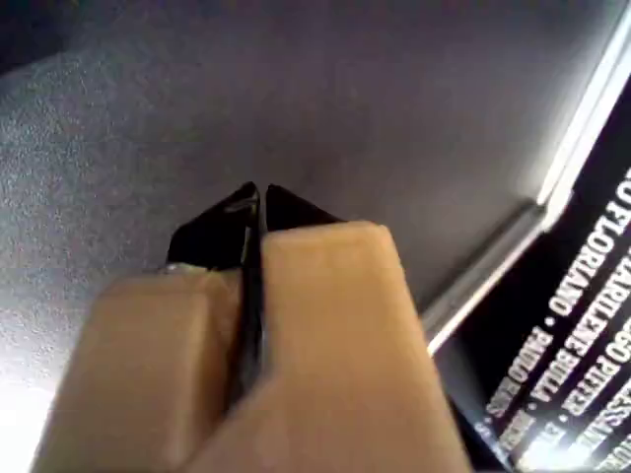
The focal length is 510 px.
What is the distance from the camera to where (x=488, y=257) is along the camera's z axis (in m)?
0.493

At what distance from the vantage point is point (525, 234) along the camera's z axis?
520 mm
